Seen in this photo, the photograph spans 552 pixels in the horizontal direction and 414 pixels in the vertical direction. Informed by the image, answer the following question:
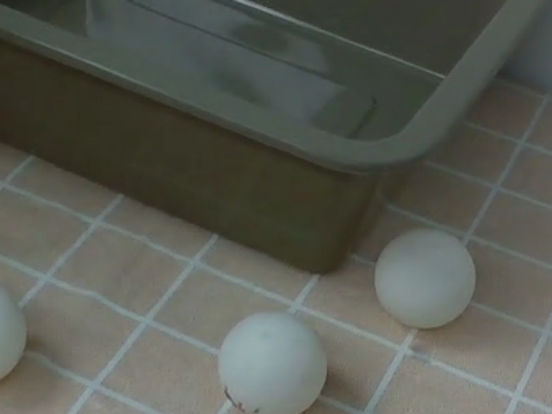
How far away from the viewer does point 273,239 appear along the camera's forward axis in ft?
1.663

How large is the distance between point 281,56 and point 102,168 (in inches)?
5.53

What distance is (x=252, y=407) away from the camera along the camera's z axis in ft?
1.434

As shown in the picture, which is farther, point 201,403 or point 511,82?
point 511,82

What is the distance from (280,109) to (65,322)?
170 millimetres

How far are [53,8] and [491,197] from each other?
0.247 metres

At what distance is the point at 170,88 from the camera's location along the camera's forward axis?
0.455 metres

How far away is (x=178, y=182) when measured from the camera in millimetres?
509

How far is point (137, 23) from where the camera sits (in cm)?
64.1

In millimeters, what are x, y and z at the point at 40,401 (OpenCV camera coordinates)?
(-87, 72, 450)

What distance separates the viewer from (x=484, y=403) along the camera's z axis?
1.542 feet

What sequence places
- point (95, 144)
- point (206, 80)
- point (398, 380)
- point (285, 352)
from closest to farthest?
point (285, 352) < point (398, 380) < point (95, 144) < point (206, 80)

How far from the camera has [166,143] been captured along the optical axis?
49.1 centimetres

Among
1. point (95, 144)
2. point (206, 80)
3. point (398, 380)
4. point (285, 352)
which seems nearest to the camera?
point (285, 352)

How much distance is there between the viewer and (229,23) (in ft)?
2.133

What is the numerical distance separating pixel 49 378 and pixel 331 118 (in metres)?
0.206

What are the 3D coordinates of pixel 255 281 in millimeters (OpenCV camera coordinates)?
(-8, 31, 510)

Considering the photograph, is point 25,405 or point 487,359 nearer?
point 25,405

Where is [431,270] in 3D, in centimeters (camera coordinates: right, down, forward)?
(6.1, 2.5, 47.8)

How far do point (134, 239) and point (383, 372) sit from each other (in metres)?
0.122

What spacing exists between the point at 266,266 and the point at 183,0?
203mm

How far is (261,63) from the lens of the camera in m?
0.624

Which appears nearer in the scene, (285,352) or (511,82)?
(285,352)
